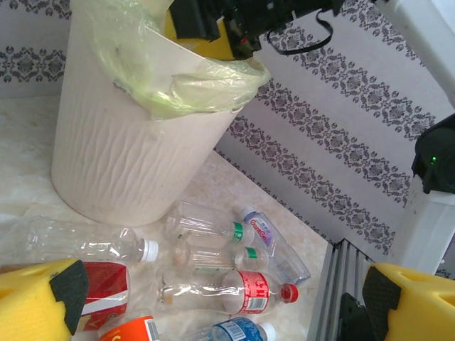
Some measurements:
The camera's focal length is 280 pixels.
For the fingers to line up with the green label seen at <237, 226>, the hand should shift 0.024 meters to the right.
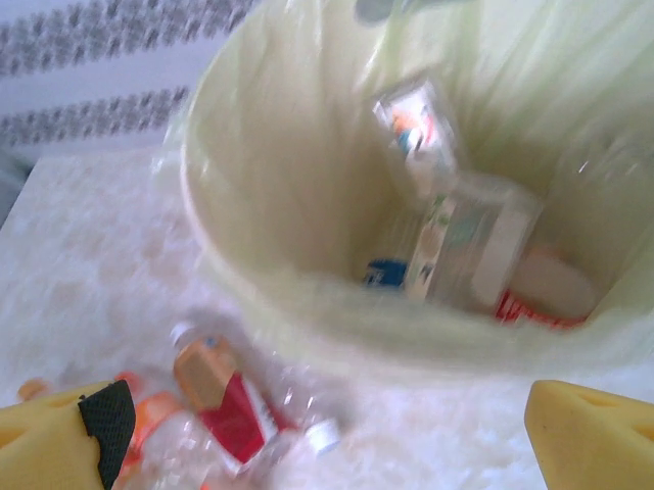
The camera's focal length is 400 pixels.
For the fingers to line up with the white cap seen at <323, 436>, the hand should shift 0.003 meters to the left.
